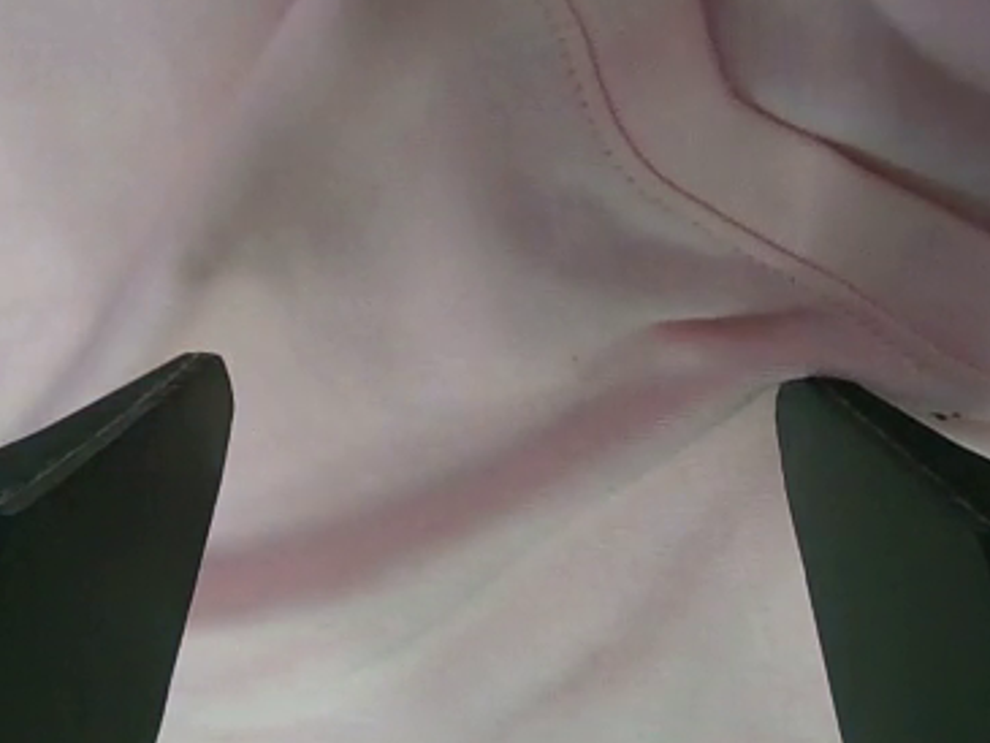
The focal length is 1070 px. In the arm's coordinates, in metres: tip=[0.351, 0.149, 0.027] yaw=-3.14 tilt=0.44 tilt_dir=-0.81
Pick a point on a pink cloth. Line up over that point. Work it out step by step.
Pink cloth: at (541, 31)
Spot straight below the gripper: (512, 352)
Error right in the picture: about 0.003 m
Error up in the picture: about 0.049 m
Picture right, in the arm's axes = (cos(yaw), sin(yaw)) = (cos(-3.14), sin(-3.14)) = (-1.000, -0.002)
Picture up, in the arm's axes = (-sin(yaw), cos(yaw)) = (0.002, -1.000)
Move = error right * picture right + error up * picture up = 0.003 * (-1.000, -0.002) + 0.049 * (0.002, -1.000) = (-0.003, -0.049) m
Goal = tip + move = (0.351, 0.149) + (-0.003, -0.049) = (0.348, 0.100) m
Length of the move = sqrt((-0.003)^2 + (-0.049)^2) = 0.049 m
Lined up before the move (within 0.02 m)? 0.049 >= 0.02, so no
